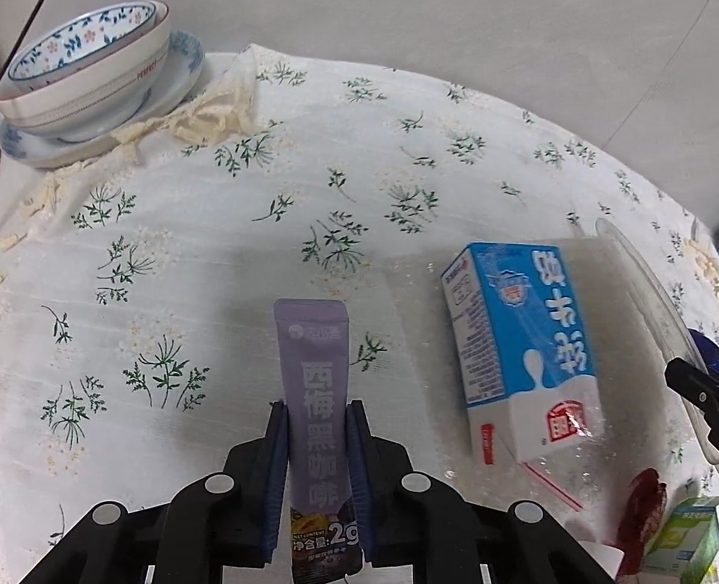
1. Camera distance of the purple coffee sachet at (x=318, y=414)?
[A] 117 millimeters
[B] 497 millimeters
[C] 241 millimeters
[A]
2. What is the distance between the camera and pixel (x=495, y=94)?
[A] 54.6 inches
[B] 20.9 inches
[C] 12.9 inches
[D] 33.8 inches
[C]
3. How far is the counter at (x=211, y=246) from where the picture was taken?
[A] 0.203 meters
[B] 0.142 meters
[A]
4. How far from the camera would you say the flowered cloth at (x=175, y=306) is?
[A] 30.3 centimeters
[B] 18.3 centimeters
[B]
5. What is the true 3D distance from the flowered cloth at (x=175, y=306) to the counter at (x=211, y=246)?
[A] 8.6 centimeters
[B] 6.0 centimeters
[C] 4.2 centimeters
[C]
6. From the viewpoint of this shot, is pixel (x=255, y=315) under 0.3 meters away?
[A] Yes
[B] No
[A]
